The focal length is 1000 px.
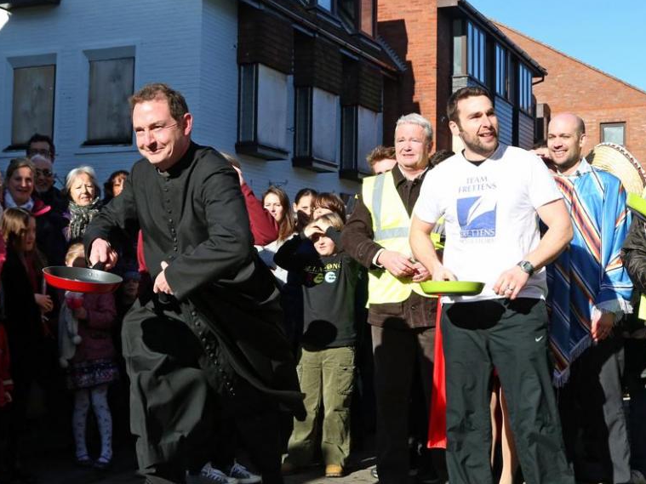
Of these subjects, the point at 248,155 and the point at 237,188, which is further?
the point at 248,155

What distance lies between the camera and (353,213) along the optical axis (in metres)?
6.83

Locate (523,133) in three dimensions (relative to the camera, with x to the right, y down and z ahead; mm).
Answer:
(7442, -4005, 37503)

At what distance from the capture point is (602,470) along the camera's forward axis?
6127 mm

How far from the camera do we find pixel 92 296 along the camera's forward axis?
7.71 meters

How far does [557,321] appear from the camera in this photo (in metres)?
5.99

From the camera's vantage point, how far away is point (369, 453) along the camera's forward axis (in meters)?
8.41

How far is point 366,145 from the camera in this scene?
27.2 m

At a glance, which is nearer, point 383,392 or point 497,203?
point 497,203

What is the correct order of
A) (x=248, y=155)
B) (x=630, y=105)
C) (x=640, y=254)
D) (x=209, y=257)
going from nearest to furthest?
(x=209, y=257) < (x=640, y=254) < (x=248, y=155) < (x=630, y=105)

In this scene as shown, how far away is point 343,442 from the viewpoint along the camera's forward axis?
290 inches

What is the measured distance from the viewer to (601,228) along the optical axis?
20.4 feet

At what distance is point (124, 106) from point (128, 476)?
14332mm

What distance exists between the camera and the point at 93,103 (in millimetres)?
20992

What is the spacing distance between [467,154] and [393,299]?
1582mm

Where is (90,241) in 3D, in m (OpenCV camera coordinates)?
(-1.16, 0.00, 5.00)

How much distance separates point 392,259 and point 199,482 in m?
2.30

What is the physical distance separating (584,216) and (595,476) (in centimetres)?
184

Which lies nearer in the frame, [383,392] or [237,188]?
[237,188]

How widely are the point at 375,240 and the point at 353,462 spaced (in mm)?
2144

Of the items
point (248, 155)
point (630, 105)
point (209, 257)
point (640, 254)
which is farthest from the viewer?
point (630, 105)

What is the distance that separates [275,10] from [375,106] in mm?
5977

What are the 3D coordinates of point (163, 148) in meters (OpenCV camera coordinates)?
(-0.78, -0.46, 4.90)
